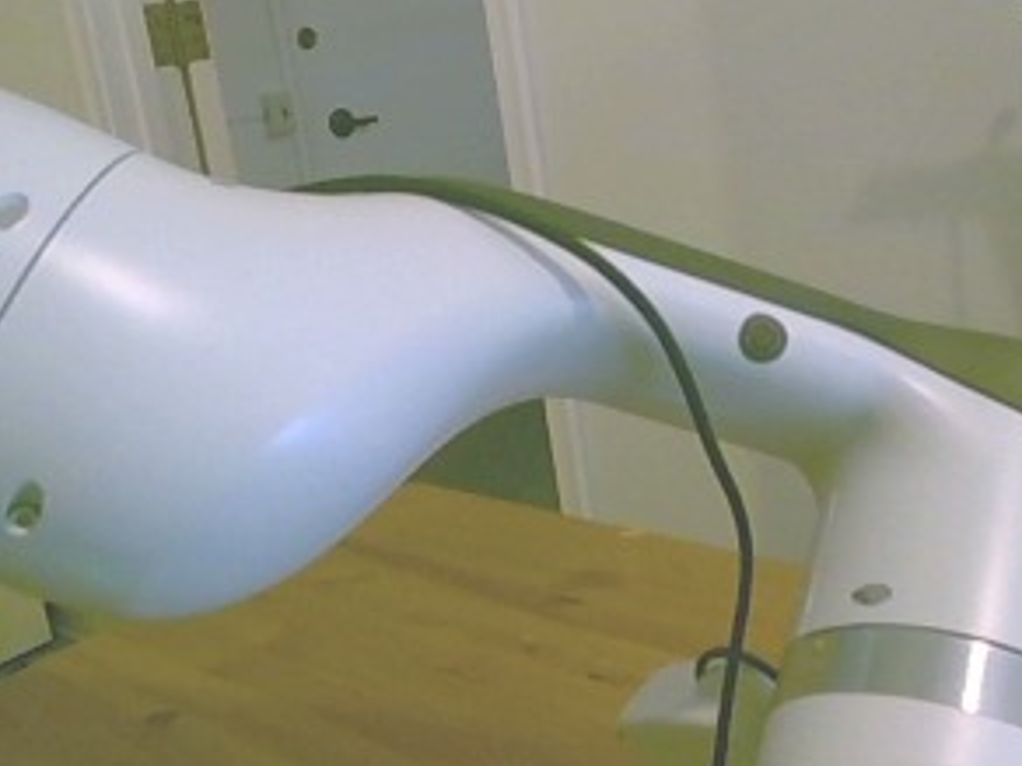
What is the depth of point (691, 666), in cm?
53.0
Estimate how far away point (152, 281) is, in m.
0.305
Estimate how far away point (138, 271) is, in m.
0.304
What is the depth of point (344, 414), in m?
0.319
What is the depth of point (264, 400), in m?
0.308
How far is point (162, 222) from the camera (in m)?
0.314
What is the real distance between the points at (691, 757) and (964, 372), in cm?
19.3
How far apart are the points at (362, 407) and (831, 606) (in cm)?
14.6
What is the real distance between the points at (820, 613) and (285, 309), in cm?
17.1
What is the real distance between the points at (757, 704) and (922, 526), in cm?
13.6
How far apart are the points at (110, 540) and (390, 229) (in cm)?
10.0
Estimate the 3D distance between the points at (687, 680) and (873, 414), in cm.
16.3
